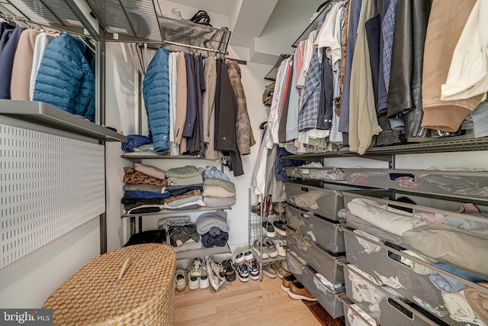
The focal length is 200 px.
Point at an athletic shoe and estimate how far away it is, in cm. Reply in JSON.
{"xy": [214, 273], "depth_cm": 156.2}
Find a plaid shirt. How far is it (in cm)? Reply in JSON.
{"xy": [312, 90], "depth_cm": 108.2}
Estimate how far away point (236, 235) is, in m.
1.852
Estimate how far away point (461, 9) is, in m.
0.617
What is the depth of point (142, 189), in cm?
138.6
